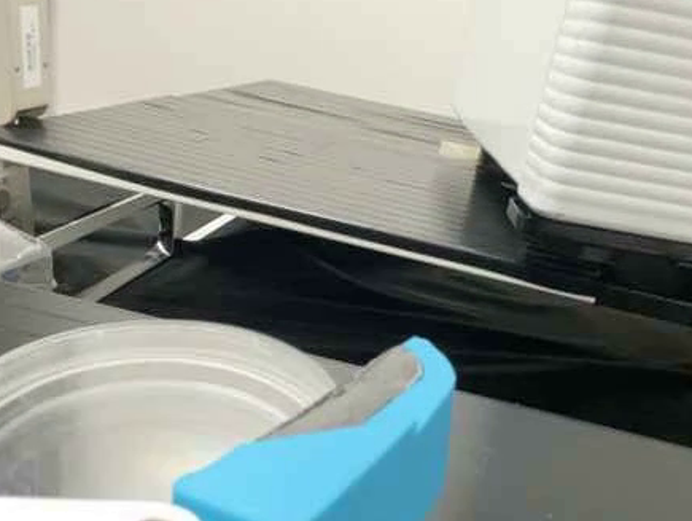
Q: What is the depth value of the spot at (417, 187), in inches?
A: approximately 18.4in
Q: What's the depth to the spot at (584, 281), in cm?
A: approximately 34.9cm
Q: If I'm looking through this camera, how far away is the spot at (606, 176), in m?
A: approximately 0.290m
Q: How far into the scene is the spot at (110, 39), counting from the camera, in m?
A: approximately 0.977m
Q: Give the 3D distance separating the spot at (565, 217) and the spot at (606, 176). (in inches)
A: approximately 0.9in
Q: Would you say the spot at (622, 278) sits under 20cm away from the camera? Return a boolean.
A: false
